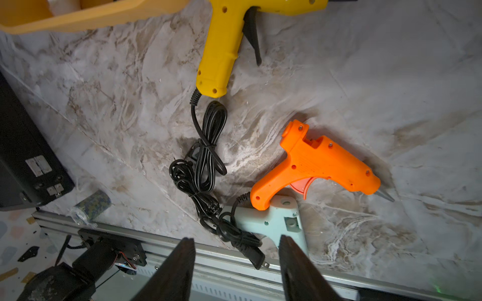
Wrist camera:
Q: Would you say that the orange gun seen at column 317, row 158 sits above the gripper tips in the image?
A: yes
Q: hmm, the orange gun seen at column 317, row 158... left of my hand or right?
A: right
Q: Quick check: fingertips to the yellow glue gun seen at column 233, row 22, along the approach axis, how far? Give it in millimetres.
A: 113 mm
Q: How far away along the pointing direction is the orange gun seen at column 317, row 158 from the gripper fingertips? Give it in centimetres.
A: 8.4 cm
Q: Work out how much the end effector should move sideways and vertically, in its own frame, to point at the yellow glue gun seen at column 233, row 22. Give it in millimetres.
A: 5 mm to the left, 114 mm up
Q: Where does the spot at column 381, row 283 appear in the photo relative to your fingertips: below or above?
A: below
